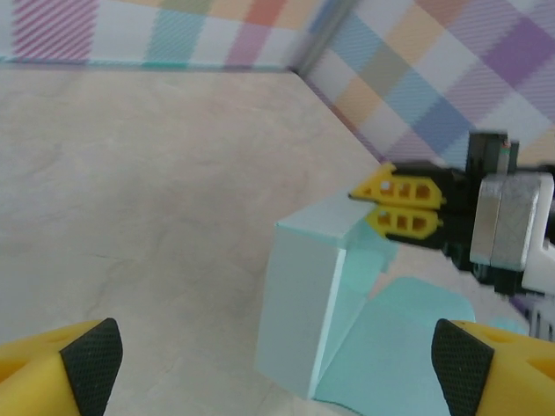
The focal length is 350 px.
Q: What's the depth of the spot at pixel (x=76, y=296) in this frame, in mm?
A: About 277 millimeters.
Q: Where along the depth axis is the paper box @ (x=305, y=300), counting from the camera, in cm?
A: It's 19.1 centimeters away.
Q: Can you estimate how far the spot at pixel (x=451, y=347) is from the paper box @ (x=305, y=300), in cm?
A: Somewhere around 11.1 centimeters.
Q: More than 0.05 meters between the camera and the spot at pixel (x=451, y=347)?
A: Yes
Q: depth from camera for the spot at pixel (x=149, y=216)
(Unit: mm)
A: That's 361 millimeters.
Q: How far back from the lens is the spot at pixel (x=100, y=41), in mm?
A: Approximately 463 millimeters.
